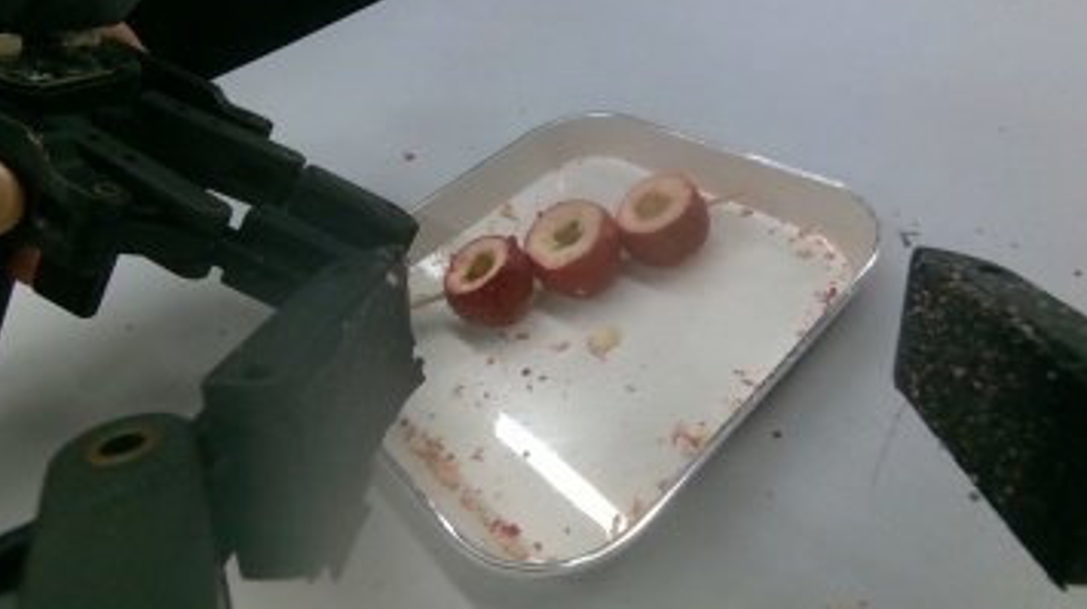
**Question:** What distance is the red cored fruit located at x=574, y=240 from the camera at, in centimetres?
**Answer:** 21.7 centimetres

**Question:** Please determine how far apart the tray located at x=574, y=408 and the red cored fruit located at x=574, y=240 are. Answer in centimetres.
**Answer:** 5.8 centimetres

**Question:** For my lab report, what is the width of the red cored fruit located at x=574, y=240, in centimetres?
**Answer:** 2.7 centimetres

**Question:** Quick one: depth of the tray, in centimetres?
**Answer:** 18.2 centimetres

